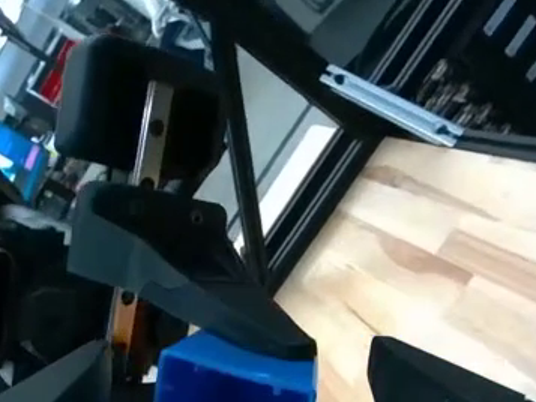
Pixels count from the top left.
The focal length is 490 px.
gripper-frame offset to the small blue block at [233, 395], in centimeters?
Left: 0.3 cm / down: 0.1 cm / back: 1.3 cm.

